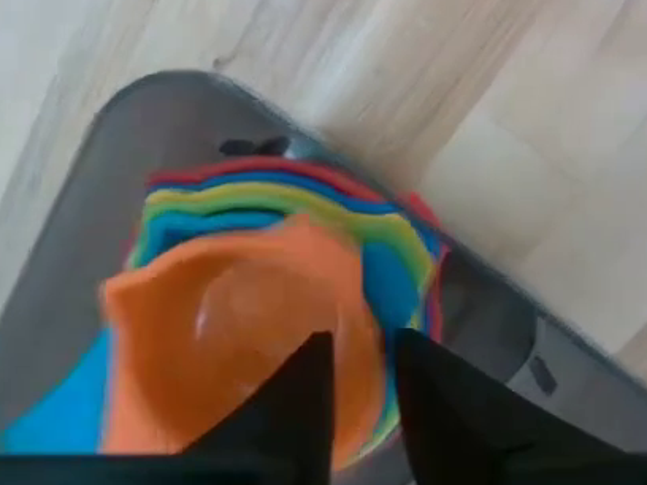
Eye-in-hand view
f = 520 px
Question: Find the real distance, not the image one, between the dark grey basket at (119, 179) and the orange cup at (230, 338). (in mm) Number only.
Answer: 95

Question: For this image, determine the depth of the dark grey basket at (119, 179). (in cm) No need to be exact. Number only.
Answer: 19

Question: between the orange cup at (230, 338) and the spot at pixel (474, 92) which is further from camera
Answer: spot at pixel (474, 92)

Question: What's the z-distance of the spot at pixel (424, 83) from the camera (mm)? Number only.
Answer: 167

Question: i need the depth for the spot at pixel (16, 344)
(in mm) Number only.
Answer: 219

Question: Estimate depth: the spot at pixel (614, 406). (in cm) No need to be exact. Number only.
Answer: 18

